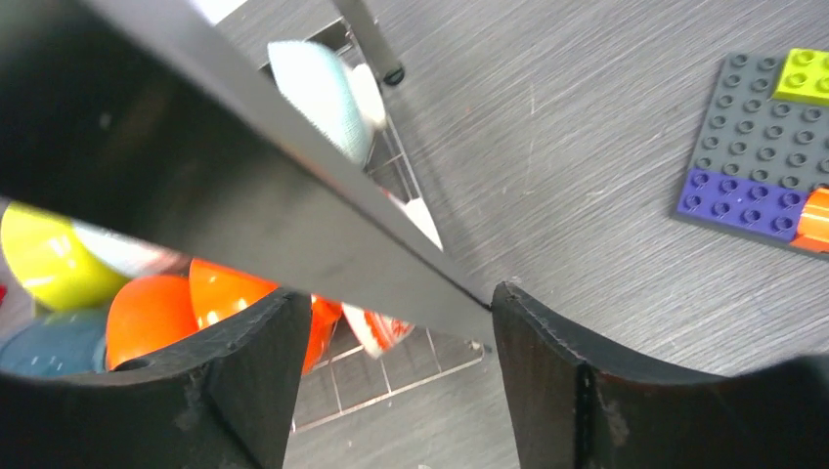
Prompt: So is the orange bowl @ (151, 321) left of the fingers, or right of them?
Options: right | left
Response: left

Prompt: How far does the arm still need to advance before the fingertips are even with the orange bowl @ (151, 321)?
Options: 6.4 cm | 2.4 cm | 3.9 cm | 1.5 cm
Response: 3.9 cm

